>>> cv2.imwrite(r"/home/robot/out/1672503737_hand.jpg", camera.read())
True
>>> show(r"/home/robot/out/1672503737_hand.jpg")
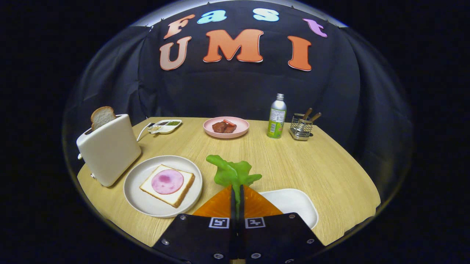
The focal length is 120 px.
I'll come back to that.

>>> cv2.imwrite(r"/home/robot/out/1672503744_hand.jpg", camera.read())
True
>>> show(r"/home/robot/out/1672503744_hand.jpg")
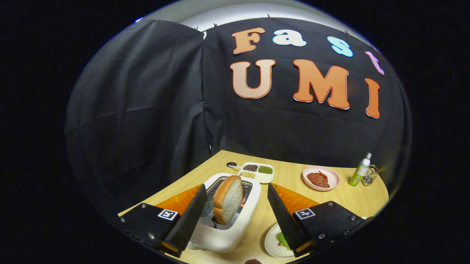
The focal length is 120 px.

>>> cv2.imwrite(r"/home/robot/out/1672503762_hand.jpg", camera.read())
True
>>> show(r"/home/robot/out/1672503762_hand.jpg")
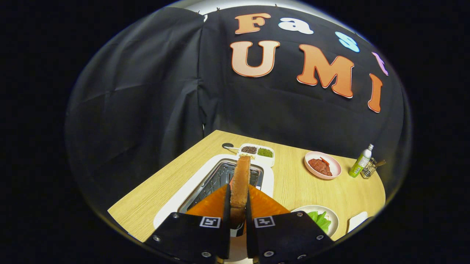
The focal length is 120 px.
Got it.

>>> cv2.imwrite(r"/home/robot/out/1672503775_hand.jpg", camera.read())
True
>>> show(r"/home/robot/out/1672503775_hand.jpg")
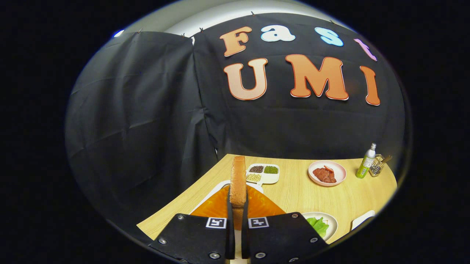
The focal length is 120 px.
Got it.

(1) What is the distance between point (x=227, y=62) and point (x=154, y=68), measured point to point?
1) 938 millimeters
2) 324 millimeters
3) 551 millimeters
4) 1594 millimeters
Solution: 3
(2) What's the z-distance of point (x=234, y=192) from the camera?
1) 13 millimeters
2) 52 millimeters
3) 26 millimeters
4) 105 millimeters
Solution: 4
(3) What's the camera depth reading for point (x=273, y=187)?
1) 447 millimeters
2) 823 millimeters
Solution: 1
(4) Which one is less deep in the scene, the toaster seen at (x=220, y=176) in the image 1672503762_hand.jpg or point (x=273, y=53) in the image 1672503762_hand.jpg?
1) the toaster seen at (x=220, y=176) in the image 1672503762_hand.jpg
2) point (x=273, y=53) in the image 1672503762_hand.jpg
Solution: 1
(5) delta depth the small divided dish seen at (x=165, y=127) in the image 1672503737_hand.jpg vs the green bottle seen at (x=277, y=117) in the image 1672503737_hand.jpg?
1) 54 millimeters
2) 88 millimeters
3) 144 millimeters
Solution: 2
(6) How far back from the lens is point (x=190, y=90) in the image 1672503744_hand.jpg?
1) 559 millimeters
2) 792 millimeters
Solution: 2
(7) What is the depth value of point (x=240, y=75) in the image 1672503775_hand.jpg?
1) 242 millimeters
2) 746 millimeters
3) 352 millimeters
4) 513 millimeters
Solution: 2
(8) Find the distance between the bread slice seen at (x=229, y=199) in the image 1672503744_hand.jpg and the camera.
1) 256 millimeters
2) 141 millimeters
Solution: 2
